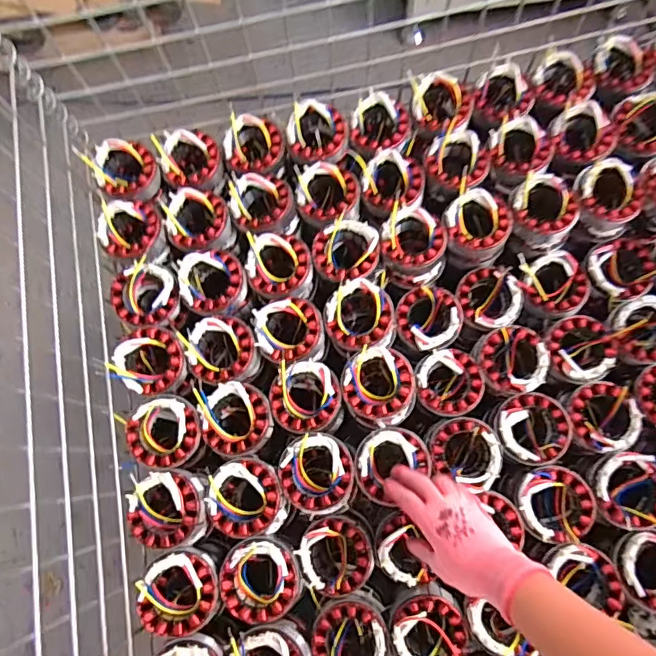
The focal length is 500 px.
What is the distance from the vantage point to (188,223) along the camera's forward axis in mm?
711

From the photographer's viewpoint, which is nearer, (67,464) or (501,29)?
(67,464)

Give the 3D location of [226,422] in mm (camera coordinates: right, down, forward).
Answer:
(-135, 125, 664)

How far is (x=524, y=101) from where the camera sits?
0.706 meters

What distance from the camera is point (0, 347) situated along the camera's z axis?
0.427 metres

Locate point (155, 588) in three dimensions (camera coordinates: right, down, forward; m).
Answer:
(-0.189, 0.286, 0.550)

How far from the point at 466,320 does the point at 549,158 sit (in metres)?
0.245

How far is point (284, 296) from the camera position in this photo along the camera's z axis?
25.71 inches

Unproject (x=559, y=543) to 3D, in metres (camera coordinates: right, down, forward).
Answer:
(0.270, 0.252, 0.585)

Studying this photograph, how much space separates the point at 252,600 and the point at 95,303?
39.3cm

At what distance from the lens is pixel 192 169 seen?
750mm

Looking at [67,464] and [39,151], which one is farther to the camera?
[39,151]

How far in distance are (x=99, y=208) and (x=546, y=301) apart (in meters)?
0.610

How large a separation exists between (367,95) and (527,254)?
311mm

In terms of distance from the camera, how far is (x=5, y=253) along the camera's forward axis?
1.511 ft

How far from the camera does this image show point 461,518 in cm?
49.1

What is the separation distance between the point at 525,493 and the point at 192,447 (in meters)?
0.402

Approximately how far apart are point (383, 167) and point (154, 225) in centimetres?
32.3

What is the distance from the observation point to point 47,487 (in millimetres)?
443

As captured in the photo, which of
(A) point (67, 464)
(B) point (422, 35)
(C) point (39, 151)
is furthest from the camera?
(B) point (422, 35)

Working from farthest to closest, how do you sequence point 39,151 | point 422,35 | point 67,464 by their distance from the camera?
point 422,35, point 39,151, point 67,464

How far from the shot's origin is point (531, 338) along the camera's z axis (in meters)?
0.657

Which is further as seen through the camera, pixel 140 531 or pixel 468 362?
pixel 468 362
